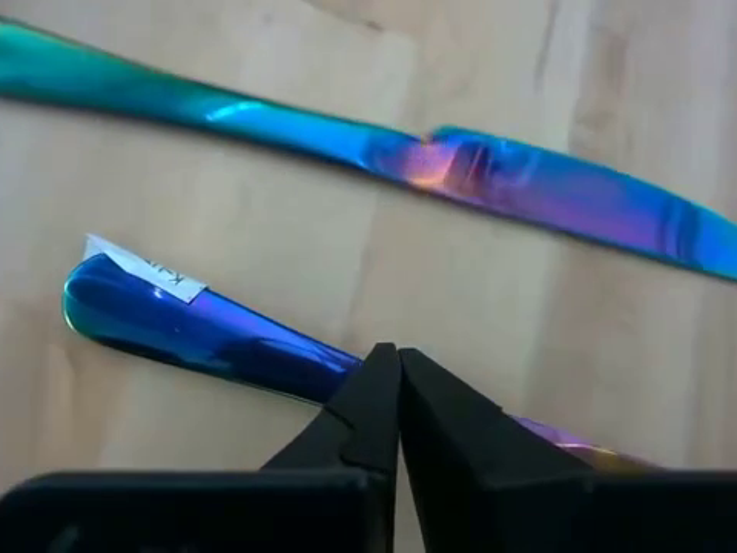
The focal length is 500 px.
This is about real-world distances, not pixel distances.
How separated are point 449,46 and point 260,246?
87mm

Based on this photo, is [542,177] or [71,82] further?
[542,177]

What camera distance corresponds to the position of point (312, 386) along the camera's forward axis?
0.393 ft

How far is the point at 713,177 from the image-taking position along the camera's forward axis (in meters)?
0.170

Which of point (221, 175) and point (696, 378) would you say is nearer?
point (221, 175)

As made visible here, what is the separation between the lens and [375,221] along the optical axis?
0.459 feet

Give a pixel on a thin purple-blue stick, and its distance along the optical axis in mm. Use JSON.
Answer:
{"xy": [201, 326], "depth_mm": 117}

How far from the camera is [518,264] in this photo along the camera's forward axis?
0.483 feet

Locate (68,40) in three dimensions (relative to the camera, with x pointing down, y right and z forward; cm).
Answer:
(-6.3, -8.1, 13.0)

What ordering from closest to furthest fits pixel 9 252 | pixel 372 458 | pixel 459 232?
pixel 372 458 < pixel 9 252 < pixel 459 232

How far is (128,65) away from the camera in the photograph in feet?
0.430

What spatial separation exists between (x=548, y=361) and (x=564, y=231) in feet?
0.130

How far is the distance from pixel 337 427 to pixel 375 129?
0.097 m

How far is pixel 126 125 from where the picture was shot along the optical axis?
0.426 feet

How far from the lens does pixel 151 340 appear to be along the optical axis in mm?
116

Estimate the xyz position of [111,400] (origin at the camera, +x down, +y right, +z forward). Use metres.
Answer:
(0.030, -0.062, 0.117)

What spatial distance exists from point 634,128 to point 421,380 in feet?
0.425

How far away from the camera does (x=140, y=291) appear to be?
11.7 cm

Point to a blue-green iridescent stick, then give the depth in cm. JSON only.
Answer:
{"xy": [317, 139], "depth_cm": 13.7}
